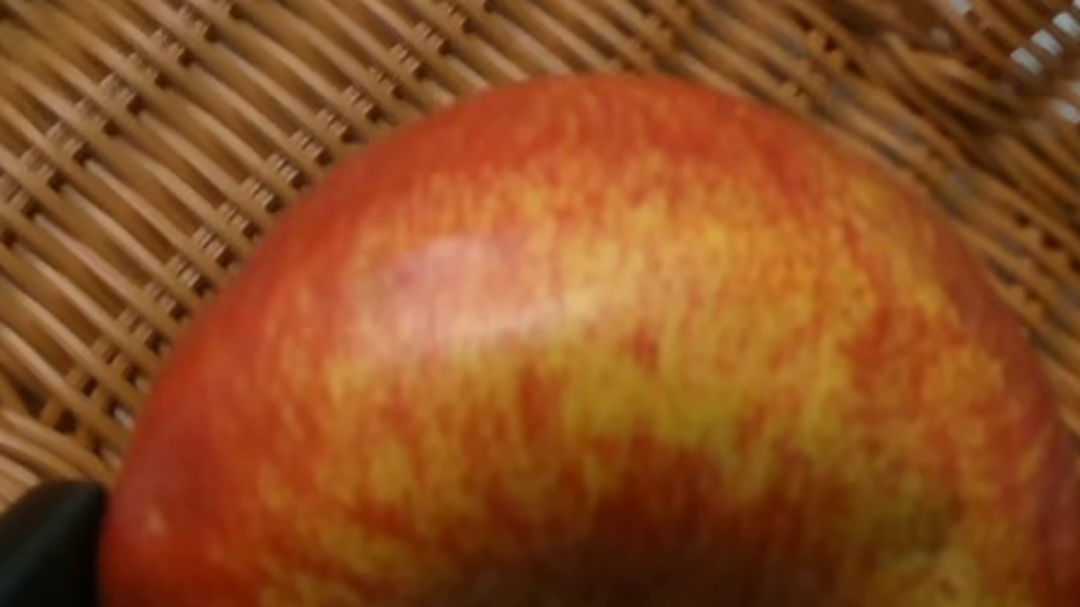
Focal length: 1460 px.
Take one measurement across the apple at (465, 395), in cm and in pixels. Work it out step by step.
Actual size: about 6.6 cm
Endpoints: (150, 395), (1049, 395)
Size in the image = 1049 - 150 = 899 px
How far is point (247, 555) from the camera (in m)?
0.10
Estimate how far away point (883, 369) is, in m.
0.10
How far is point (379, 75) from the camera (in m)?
0.22
